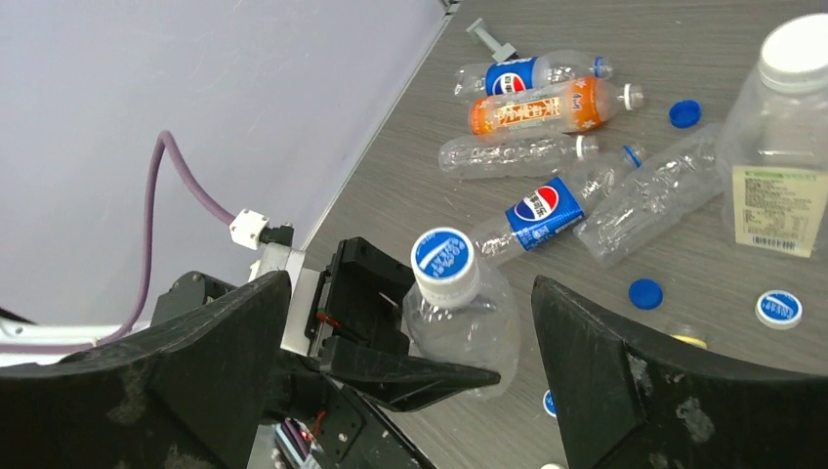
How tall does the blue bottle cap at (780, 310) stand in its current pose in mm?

about 15 mm

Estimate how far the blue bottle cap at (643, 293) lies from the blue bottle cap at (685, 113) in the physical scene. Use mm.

about 219 mm

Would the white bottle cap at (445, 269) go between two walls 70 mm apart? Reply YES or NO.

YES

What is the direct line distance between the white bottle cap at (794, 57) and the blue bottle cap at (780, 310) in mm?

about 227 mm

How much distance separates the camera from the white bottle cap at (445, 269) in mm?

about 188 mm

